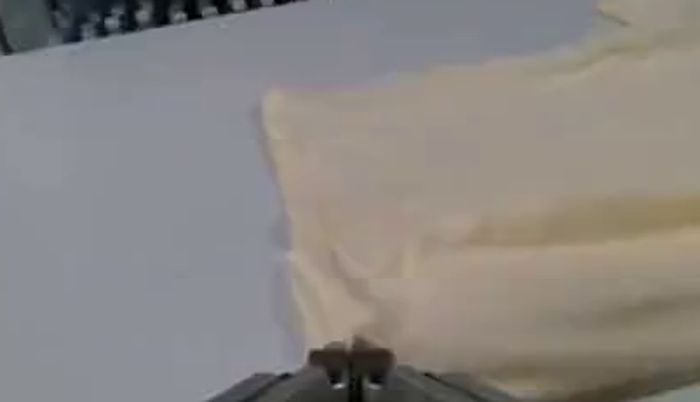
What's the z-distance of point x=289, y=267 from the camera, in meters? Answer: Approximately 0.303 meters.
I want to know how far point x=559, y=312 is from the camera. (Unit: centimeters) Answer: The camera is 26.6 centimeters from point x=559, y=312.
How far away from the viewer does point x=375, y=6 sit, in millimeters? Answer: Roughly 615 millimeters from the viewpoint.
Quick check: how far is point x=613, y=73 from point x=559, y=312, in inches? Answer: ~10.0 inches
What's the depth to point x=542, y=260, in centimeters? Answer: I'd say 29.0 centimeters.
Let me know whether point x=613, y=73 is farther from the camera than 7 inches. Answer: yep
